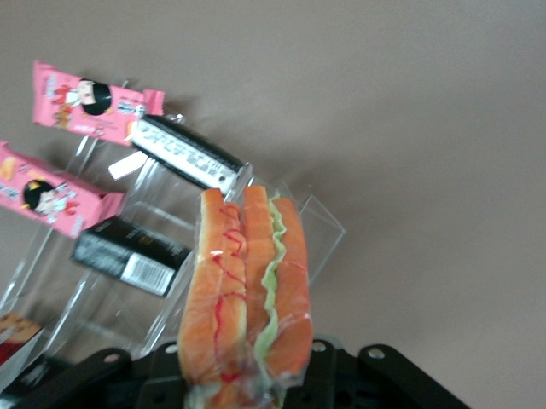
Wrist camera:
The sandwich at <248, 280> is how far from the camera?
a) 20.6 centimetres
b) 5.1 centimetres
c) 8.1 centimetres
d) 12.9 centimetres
d) 12.9 centimetres

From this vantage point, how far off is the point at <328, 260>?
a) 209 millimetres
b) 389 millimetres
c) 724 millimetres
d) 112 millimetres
b) 389 millimetres

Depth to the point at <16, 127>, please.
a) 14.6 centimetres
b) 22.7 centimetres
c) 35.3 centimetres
c) 35.3 centimetres

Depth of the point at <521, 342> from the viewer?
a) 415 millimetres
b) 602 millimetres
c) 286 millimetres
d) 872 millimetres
a) 415 millimetres

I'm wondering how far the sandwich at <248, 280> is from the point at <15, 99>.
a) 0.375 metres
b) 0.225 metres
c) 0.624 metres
a) 0.375 metres

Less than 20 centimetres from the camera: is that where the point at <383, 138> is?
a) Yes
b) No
b) No

